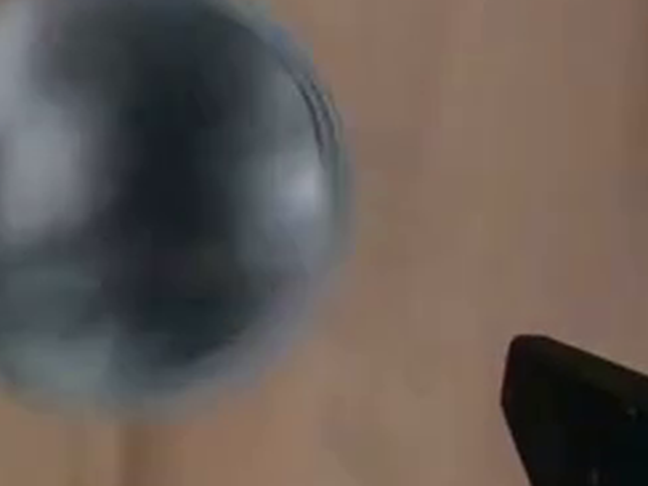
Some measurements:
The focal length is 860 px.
Please report the distance between the lens and the surface at x=301, y=46. Answer in centimetres. A rough figure will do.
=> 21
How far off is the surface at x=200, y=6 from the surface at x=309, y=439, in centimetres? A rough figure will do.
=> 12
Any idea how far the surface at x=484, y=370 is from the surface at x=208, y=17, in centimetres? A rough figure will do.
=> 12
